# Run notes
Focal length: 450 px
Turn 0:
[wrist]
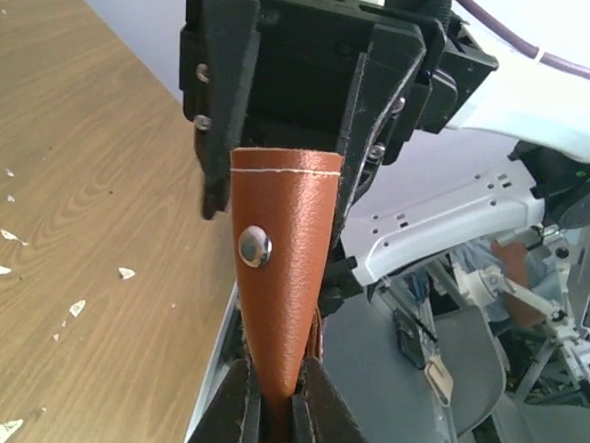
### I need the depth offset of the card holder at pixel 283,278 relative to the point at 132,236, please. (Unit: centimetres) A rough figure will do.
-38

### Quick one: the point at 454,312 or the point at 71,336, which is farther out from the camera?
point at 454,312

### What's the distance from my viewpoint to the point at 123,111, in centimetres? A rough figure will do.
55

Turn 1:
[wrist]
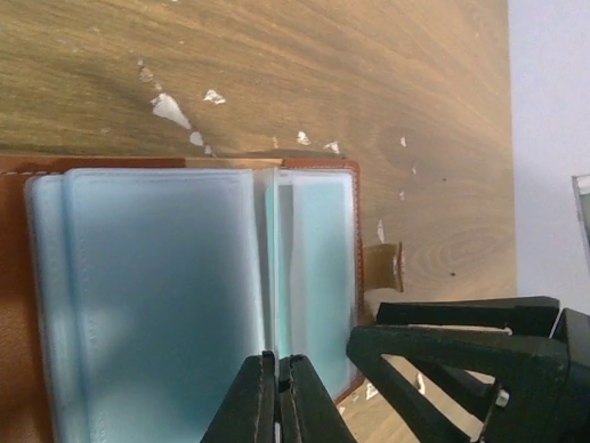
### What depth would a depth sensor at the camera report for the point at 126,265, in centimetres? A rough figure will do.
10

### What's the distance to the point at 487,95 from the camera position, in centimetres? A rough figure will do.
45

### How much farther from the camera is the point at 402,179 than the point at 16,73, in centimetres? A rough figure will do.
17

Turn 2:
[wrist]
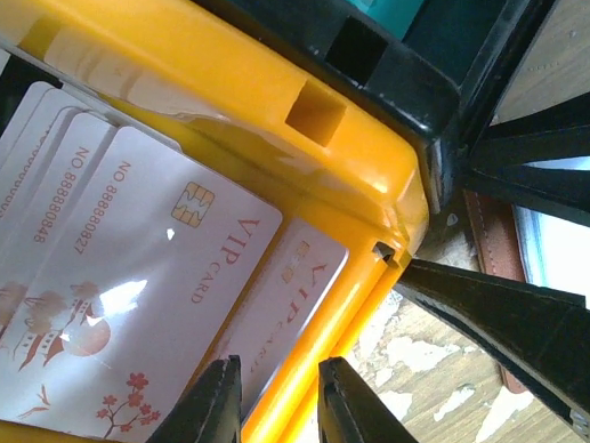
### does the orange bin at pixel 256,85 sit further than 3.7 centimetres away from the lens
Yes

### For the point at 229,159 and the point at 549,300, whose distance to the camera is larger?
point at 229,159

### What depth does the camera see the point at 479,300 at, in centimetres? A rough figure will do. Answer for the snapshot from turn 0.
151

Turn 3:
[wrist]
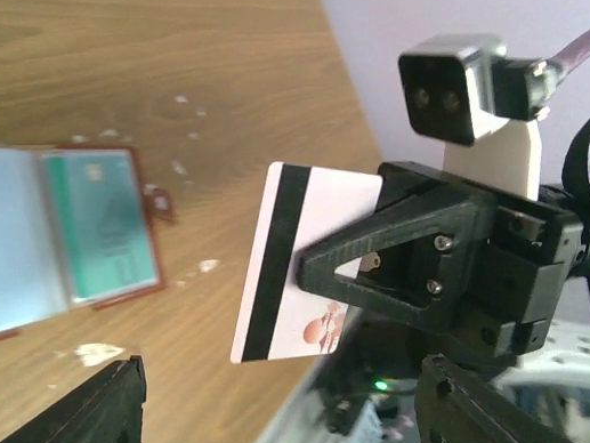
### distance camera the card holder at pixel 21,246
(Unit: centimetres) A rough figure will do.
23

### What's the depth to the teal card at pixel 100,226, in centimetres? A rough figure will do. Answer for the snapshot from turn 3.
27

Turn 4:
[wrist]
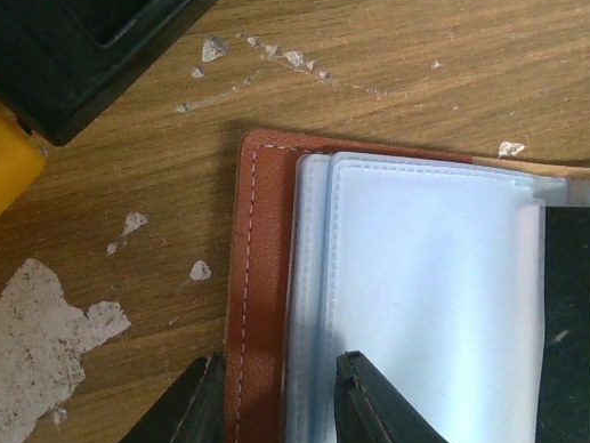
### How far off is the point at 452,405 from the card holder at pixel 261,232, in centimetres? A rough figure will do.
6

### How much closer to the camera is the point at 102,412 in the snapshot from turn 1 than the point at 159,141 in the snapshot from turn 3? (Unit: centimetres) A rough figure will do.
24

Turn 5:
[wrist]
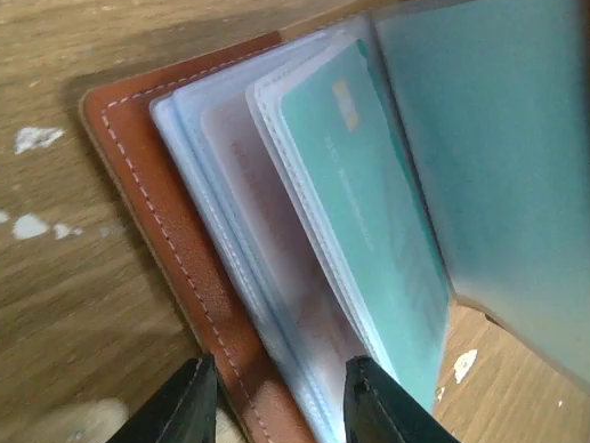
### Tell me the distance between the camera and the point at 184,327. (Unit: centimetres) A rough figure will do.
10

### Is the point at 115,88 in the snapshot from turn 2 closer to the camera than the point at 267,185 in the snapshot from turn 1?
Yes

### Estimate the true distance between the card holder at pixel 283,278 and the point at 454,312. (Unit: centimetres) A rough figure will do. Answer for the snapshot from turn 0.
114

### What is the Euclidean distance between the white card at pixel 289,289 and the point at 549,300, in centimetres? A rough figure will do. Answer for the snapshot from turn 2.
6

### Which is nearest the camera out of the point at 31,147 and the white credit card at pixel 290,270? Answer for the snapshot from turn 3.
white credit card at pixel 290,270

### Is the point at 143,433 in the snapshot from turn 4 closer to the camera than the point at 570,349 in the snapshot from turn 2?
Yes

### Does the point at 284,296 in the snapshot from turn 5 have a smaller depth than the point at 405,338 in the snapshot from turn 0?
Yes

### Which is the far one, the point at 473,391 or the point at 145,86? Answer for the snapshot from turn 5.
point at 473,391

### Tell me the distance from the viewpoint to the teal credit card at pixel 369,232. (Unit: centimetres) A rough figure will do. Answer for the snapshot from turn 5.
10

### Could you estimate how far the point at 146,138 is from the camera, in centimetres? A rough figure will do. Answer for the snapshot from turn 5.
9

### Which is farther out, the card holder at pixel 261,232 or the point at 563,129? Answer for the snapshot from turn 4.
point at 563,129

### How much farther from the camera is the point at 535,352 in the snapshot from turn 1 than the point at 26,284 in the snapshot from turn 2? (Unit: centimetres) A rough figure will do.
4

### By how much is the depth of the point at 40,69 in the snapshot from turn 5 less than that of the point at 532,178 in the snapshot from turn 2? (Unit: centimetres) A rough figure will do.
6

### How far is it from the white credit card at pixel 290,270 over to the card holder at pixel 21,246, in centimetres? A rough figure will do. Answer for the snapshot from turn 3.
15

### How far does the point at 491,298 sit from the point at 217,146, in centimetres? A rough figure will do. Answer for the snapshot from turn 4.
7

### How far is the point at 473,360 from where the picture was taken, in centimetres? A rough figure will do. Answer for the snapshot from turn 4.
11

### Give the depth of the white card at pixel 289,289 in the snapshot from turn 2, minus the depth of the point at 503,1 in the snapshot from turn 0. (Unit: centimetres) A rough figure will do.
-51

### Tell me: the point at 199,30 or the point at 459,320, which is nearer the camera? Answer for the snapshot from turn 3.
point at 459,320

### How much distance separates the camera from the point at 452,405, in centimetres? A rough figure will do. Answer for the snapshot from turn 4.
10

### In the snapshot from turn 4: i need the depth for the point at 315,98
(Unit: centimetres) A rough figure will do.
11

